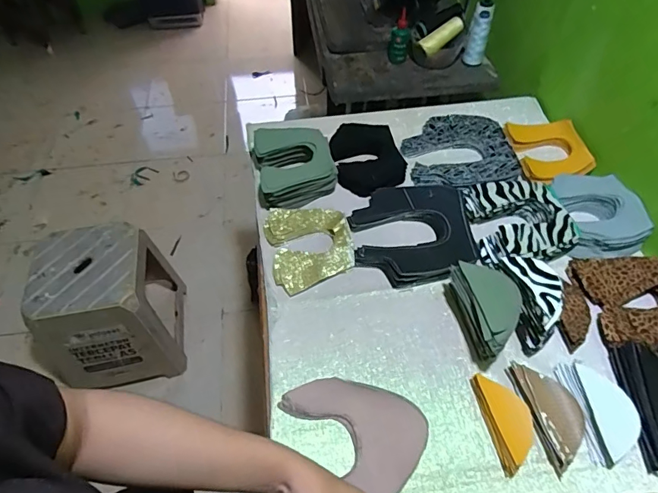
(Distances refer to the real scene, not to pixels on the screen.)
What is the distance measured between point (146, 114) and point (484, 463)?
81.54 inches

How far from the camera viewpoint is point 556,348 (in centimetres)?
61.9

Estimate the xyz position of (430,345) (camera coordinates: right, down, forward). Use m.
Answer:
(0.140, 0.137, 0.622)

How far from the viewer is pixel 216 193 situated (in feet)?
5.82

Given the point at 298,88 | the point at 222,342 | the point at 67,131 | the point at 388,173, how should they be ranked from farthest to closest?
the point at 298,88 → the point at 67,131 → the point at 222,342 → the point at 388,173

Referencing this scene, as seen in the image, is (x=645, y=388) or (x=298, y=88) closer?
(x=645, y=388)

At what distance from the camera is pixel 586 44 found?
79.4 centimetres

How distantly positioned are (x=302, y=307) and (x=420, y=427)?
0.23 m

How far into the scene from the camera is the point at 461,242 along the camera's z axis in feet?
2.31

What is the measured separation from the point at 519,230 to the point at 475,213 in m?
0.08

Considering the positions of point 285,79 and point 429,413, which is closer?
point 429,413

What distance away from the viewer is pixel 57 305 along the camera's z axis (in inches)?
39.89

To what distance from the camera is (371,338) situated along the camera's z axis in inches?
24.74

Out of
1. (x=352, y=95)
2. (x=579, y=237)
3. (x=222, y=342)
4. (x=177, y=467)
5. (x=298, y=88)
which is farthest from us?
(x=298, y=88)

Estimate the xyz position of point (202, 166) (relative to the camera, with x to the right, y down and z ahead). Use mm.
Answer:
(-541, -344, 1868)

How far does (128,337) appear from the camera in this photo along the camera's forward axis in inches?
44.07

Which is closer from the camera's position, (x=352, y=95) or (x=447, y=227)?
(x=447, y=227)

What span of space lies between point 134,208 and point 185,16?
1295mm

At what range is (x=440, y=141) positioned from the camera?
0.86 meters

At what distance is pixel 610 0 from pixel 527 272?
47.0cm

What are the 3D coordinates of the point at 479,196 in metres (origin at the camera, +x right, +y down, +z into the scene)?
(0.243, -0.080, 0.731)

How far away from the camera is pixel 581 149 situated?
816mm

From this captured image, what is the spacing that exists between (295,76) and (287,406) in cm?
203.0
